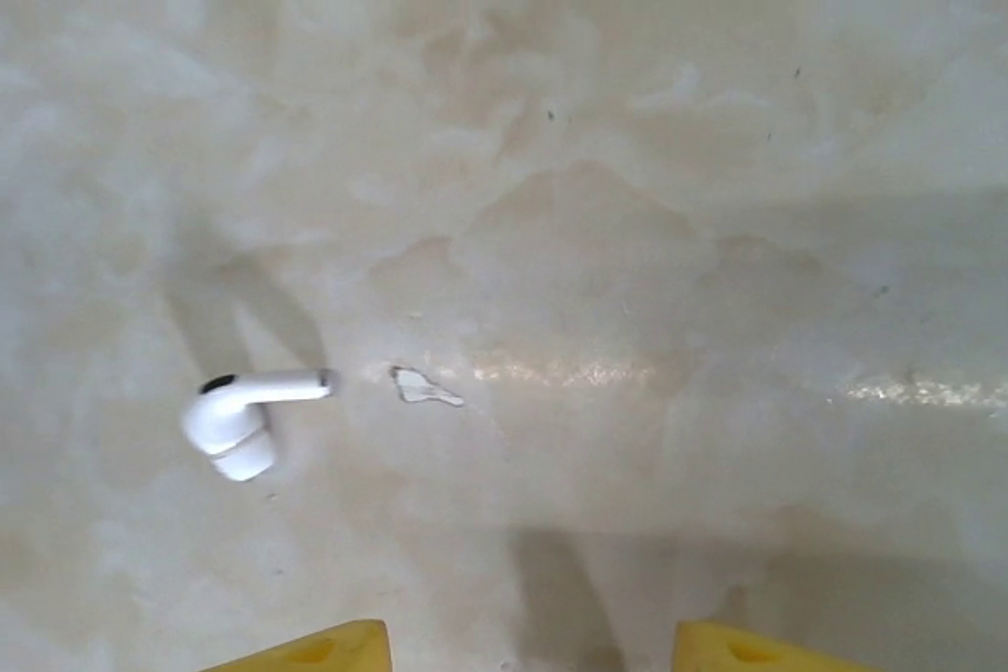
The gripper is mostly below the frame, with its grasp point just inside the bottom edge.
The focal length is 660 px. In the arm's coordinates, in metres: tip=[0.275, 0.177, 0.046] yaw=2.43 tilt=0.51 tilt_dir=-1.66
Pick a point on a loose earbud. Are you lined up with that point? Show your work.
Loose earbud: at (228, 421)
Going straight down, the gripper lands at: (587, 577)
Error right in the image ≈ -0.072 m
Error up in the image ≈ 0.030 m
Image right, in the arm's axes = (cos(yaw), sin(yaw)) = (cos(2.43), sin(2.43)) = (-0.757, 0.653)
Image up, in the arm's axes = (-sin(yaw), cos(yaw)) = (-0.653, -0.757)
Move = error right · image right + error up · image up = -0.072 · (-0.757, 0.653) + 0.030 · (-0.653, -0.757) = (0.035, -0.070) m
Goal = tip + move = (0.275, 0.177) + (0.035, -0.070) = (0.310, 0.107) m
Distance to move = √(0.035² + (-0.070)²) = 0.078 m
Lined up (within 0.02 m)? 0.078 ≥ 0.02, so no
